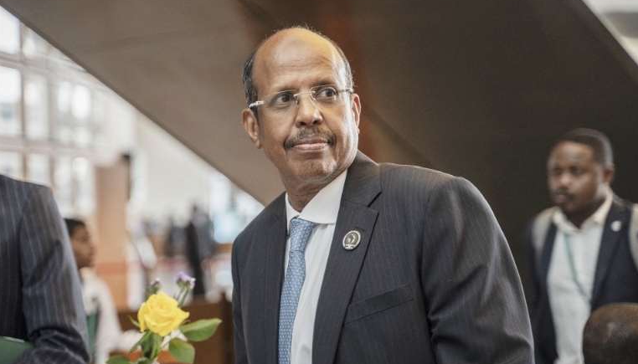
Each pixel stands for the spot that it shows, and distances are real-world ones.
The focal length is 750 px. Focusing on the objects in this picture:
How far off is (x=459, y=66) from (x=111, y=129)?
10.7 metres

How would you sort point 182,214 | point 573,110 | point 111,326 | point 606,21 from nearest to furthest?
point 606,21 → point 573,110 → point 111,326 → point 182,214

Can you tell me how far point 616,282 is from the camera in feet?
9.35

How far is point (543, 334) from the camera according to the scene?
3002mm

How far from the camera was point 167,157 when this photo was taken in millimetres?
22851

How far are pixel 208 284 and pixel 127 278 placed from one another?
1.34 m

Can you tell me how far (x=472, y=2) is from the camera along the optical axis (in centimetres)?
308

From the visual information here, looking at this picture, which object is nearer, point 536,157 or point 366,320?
point 366,320

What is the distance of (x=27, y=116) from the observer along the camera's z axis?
864 centimetres

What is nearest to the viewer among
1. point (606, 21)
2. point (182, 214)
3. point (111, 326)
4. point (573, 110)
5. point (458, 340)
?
point (458, 340)

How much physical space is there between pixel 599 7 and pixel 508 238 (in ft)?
5.29

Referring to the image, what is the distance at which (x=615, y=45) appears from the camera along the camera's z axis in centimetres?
311

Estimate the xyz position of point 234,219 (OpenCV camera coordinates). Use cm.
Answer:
(-230, 103, 2044)

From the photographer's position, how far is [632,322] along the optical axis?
2.07 meters

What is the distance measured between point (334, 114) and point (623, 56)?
2.01m

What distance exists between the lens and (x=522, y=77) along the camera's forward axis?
3440 millimetres

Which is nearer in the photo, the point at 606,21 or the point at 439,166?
the point at 606,21

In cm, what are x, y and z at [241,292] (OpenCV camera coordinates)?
(-19, 27, 180)

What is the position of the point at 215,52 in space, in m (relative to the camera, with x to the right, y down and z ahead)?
(-0.50, -0.63, 3.60)

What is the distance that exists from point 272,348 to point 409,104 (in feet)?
7.80

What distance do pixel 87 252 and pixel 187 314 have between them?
9.45 ft

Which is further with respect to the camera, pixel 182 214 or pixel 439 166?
pixel 182 214

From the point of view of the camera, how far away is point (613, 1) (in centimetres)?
292
